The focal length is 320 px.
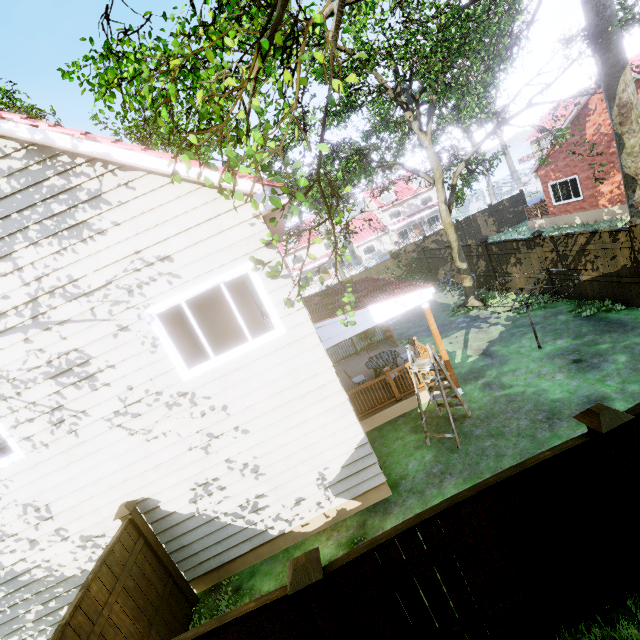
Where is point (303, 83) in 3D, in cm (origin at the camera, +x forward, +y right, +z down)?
(398, -21, -294)

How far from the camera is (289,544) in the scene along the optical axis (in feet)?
21.6

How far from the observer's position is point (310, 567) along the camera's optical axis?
305 cm

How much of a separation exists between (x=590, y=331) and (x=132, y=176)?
11.5 m

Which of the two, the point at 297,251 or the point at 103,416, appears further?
the point at 297,251

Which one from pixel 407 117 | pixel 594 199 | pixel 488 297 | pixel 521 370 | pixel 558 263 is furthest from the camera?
pixel 594 199

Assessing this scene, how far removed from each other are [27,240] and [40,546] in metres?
5.51

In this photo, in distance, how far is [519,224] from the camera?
26391 mm

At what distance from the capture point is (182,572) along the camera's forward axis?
636 cm

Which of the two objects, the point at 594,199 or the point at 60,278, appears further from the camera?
the point at 594,199

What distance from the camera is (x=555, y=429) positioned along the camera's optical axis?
645cm

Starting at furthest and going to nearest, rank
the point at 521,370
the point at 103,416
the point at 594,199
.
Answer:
the point at 594,199 > the point at 521,370 > the point at 103,416

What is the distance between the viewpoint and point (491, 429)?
7.17 m

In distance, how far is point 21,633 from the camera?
20.1ft

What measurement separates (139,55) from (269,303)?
535cm

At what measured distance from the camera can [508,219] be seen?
26844mm

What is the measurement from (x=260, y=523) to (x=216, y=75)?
8.08 metres

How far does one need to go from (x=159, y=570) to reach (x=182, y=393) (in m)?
3.24

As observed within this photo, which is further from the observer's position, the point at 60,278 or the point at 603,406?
the point at 60,278

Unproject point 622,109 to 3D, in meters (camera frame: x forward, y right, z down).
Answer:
(10.02, 9.48, -6.59)

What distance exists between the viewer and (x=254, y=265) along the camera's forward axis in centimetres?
545

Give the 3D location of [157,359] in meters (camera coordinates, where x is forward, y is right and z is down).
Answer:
(5.59, -2.84, 0.69)

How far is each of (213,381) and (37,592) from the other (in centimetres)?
528
